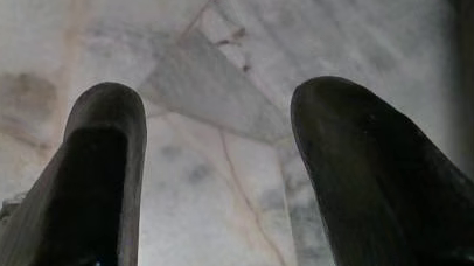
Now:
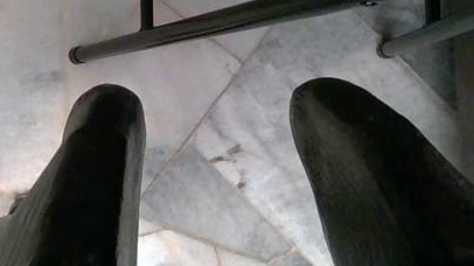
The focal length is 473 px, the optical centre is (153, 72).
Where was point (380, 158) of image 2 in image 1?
on the gripper
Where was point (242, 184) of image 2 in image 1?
[247, 68]
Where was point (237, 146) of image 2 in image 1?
[242, 30]
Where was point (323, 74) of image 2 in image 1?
out of view
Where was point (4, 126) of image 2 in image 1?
[11, 10]
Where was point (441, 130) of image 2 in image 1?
[442, 16]
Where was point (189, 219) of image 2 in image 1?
[196, 103]
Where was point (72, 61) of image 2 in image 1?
out of view
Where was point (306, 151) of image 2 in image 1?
on the gripper
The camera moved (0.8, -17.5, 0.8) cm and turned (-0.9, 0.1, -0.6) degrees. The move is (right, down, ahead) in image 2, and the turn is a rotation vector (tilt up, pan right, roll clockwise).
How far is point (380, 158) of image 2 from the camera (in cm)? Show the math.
Match in image 1: it moves with the camera, so can't triangulate
Depth by eye ≈ 7.0 cm
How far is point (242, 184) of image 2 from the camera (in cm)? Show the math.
Match in image 1: (247, 68)
Lens distortion: small
With the camera's turn undone = (247, 68) rotated by (0.9, -0.1, 0.6) degrees = (246, 62)
Shift in y = 62 - 184 = -122 px
Pixels from centre = 62 - 72 = -10 px
Depth = (focal length * move down - pixels from centre * move ahead) / shift = (473 * (-17.5) - (-10) * 0.8) / (-122) = (-8277.5 - (-8)) / (-122) = -8269.5 / (-122) = 67.8 cm
